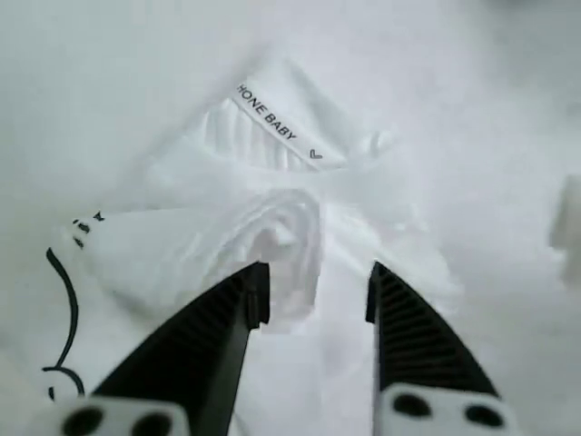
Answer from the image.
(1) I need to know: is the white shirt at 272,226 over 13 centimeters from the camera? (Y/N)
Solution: Y.
